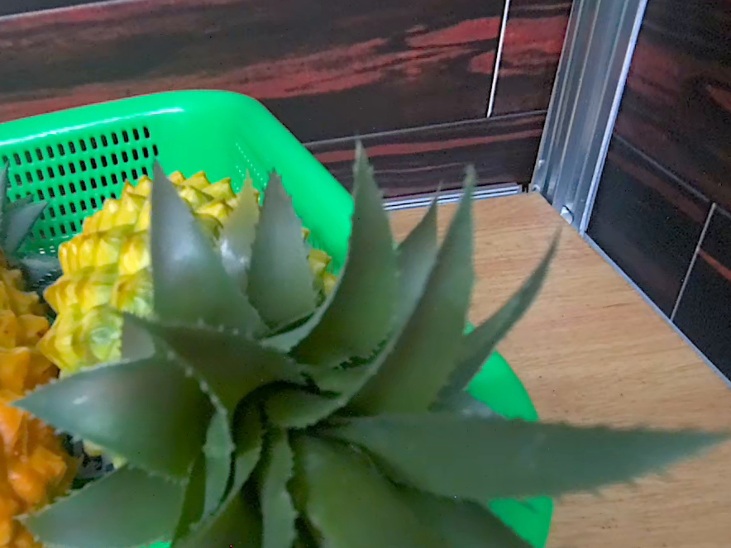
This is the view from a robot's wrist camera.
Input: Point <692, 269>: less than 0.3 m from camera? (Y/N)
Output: N
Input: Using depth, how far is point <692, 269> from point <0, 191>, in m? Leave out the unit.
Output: 0.418
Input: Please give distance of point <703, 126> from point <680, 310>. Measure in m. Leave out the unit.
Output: 0.105
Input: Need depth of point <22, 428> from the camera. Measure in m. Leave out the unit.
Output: 0.153
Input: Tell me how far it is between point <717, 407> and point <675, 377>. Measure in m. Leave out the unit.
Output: 0.022
